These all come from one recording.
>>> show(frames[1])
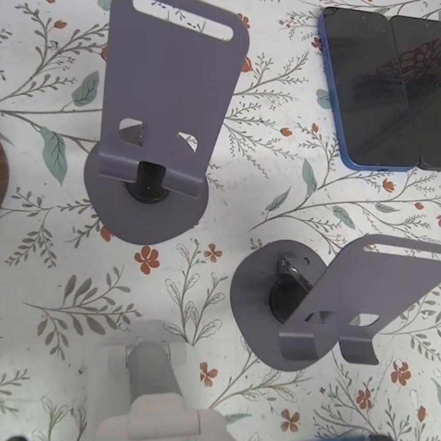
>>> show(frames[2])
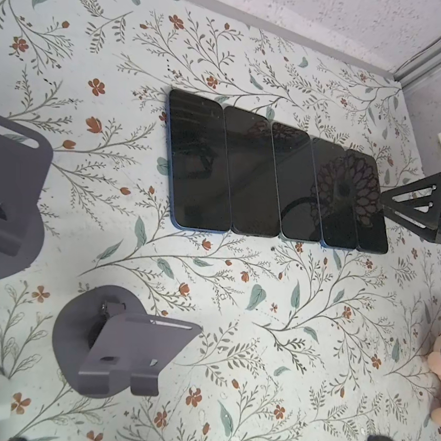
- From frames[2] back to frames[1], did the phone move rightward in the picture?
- yes
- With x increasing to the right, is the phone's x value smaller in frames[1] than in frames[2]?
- no
